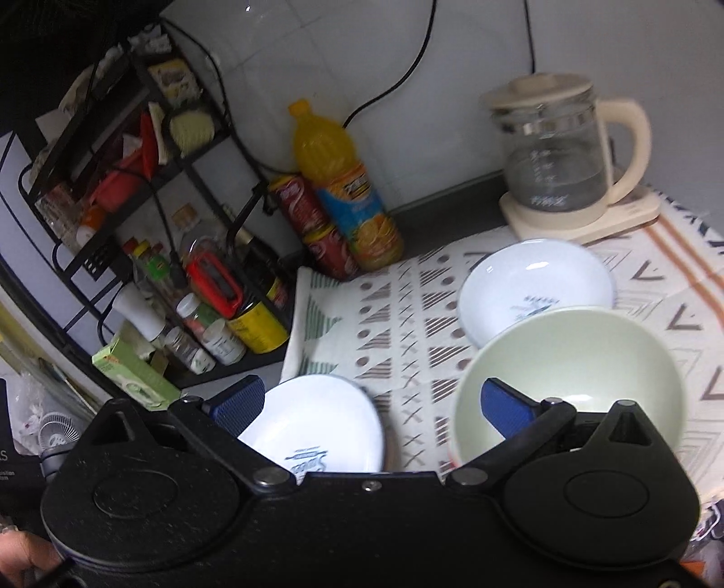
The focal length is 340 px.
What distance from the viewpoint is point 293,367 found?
407mm

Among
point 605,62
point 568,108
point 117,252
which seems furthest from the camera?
point 117,252

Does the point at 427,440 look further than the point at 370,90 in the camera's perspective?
No

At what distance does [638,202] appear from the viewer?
0.325m

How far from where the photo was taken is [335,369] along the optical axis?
16.00 inches

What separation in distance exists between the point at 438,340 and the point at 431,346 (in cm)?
1.0

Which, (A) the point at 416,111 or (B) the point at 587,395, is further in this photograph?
(A) the point at 416,111

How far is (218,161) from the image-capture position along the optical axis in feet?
1.509

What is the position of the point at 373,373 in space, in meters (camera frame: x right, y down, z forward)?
(0.002, 0.081, 0.376)

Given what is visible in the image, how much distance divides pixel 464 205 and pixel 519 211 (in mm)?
121

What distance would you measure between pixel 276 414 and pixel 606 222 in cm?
46.0

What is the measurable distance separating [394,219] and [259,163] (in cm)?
23.0

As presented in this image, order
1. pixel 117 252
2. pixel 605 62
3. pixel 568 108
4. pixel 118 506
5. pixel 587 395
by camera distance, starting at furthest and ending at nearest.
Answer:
pixel 117 252
pixel 605 62
pixel 568 108
pixel 587 395
pixel 118 506

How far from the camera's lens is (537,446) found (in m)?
0.066

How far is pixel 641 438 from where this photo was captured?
0.204 feet

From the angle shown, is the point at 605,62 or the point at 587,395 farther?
the point at 605,62

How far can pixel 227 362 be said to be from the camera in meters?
0.503

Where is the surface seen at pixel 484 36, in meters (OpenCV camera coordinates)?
(0.160, -0.374, 0.347)

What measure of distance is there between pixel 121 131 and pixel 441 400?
0.510m

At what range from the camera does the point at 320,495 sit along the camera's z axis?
53mm

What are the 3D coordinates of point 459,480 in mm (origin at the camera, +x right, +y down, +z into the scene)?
(17, 33, 55)

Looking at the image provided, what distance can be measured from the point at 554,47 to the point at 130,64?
1.904 ft

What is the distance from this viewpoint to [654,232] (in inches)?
12.19
